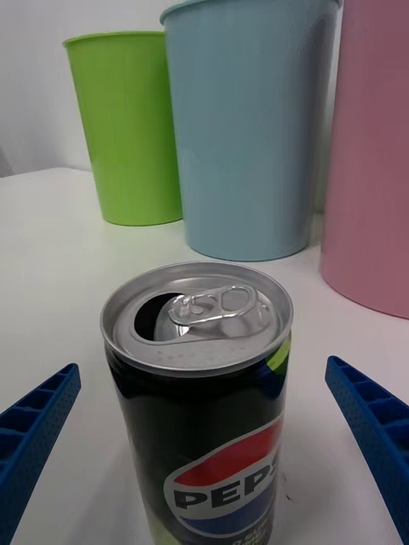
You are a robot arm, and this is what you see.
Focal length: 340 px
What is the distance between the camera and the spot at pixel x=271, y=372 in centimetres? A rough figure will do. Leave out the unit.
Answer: 8
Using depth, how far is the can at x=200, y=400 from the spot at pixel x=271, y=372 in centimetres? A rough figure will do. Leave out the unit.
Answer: 2
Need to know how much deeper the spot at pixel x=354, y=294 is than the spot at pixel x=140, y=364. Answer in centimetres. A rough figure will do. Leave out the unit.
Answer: 19
